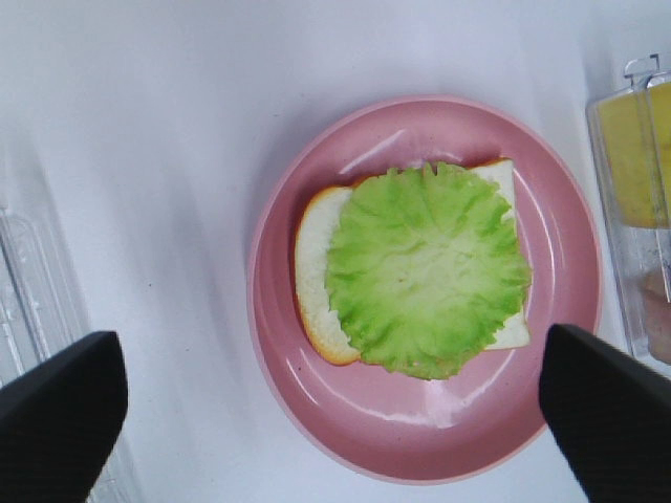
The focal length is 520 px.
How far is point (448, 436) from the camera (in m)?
0.304
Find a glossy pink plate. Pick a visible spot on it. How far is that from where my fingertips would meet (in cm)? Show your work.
Where the fingertips would meet: pixel (333, 364), depth: about 12.1 cm
Glossy pink plate: pixel (419, 454), depth: about 29.4 cm
Ahead = object depth - fingertip depth = 29.4 - 12.1 = 17.3 cm
Right of the fingertips: about 4.9 cm
Down from the fingertips: about 9.6 cm
Straight-line distance = sqrt(ahead^2 + right^2 + down^2) = sqrt(17.3^2 + 4.9^2 + 9.6^2) = 20.4 cm
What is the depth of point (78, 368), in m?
0.099
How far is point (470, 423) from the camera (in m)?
0.308
